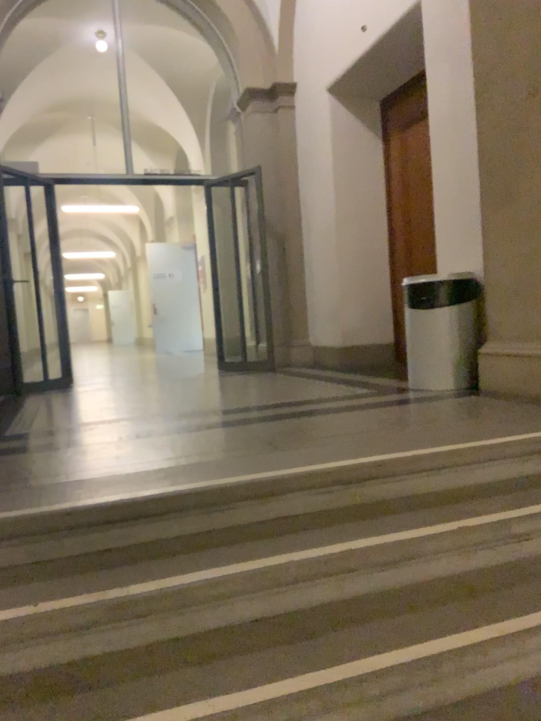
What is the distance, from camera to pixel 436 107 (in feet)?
13.5

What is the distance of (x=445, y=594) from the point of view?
67.8 inches

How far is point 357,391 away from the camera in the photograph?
12.2ft

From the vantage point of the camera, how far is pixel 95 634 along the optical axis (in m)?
1.52

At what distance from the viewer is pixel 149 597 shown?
5.07 ft

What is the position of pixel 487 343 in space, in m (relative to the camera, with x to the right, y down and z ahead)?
(1.21, -0.05, 3.34)

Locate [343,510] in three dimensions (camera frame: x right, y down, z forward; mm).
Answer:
(250, 528, 2029)

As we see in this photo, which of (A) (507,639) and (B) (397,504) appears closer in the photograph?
(A) (507,639)

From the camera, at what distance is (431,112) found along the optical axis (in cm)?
414

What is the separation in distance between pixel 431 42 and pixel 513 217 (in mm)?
1813

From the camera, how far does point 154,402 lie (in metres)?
3.83

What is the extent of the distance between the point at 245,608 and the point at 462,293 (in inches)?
103

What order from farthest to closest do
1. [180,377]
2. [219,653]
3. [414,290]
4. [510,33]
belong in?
[180,377]
[414,290]
[510,33]
[219,653]

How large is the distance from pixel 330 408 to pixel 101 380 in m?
2.47

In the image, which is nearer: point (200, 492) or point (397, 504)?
point (200, 492)

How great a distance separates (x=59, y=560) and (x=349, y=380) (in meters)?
2.83

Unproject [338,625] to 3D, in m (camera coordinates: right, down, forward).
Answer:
(0.18, 0.72, 1.59)

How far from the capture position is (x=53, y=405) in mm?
3990

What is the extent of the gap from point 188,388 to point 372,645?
3014 mm

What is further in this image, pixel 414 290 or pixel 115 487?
pixel 414 290

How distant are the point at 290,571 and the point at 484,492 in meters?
0.85

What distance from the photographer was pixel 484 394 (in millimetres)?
3297

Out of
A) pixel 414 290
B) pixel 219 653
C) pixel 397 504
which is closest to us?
pixel 219 653
